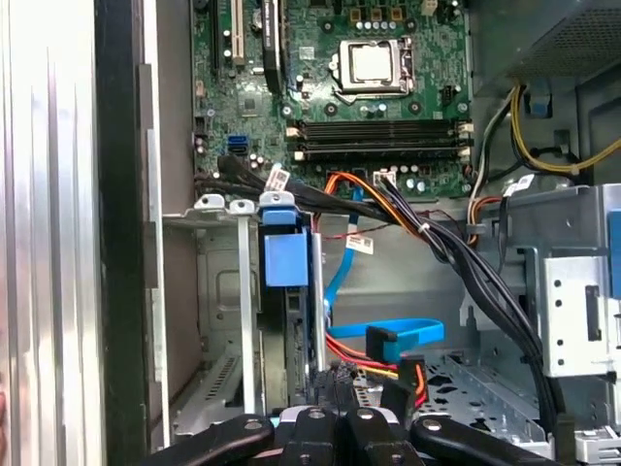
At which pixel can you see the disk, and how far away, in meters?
(287, 256), 0.196 meters

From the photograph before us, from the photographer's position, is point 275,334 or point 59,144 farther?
point 59,144

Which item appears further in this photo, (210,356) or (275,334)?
(210,356)

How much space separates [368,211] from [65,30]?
32.5cm

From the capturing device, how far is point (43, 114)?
0.348 metres

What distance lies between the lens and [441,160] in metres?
0.343

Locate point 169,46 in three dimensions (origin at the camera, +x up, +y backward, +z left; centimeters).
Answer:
(14.4, -28.5, 10.4)

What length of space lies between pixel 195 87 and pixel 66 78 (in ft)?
0.409

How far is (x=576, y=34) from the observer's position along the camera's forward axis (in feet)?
0.820

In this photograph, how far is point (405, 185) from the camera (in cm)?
34.1

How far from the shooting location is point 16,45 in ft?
1.144

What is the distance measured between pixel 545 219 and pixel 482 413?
0.131 metres

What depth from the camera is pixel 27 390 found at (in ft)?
1.126

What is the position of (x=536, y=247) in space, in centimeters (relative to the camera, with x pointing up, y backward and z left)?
(-0.6, -25.6, -15.2)

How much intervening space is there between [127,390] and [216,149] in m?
0.217

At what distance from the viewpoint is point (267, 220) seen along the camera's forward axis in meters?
0.190

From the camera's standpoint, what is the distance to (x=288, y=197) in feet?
0.639

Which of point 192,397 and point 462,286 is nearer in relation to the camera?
point 192,397

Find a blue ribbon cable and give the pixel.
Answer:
(402, 338)
